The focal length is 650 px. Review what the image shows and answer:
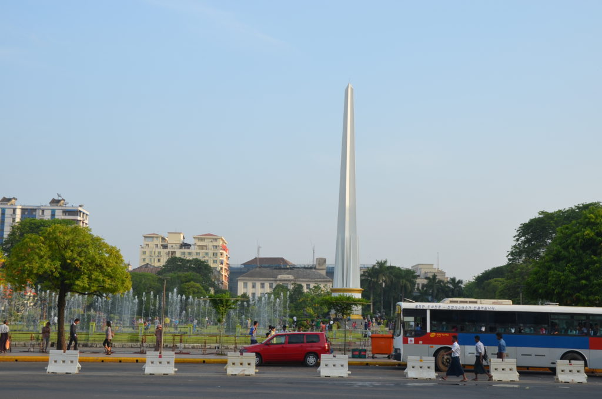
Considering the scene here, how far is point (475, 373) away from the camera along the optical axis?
22.7m

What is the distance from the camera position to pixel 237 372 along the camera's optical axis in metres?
22.2

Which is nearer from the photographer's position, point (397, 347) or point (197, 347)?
point (397, 347)

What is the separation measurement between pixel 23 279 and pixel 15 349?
4.36 m

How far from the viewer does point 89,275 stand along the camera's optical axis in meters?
29.8

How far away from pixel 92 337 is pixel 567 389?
1013 inches

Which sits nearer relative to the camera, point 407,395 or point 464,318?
point 407,395

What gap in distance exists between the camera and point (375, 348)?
99.6 ft

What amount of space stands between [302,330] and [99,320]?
28930mm

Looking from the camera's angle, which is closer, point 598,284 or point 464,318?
point 464,318

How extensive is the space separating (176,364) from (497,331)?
13.0 m

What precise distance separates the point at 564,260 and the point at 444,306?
18561mm

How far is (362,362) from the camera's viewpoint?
94.1 feet

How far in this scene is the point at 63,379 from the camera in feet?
63.3

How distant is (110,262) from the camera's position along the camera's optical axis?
30.3 meters

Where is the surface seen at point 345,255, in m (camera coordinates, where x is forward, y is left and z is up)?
(60.75, -4.12, -5.21)

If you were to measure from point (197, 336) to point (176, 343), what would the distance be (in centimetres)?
256

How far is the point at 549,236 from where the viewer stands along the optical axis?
6975 centimetres

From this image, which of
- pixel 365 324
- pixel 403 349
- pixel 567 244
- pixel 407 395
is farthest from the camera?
pixel 365 324

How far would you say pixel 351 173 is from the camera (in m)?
61.2

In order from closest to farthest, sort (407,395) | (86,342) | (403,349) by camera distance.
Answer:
(407,395)
(403,349)
(86,342)

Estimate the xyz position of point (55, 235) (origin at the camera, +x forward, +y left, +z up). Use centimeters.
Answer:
(2981, 1118, -162)

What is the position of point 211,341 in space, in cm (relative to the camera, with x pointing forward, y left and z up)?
(3906, 532, -847)
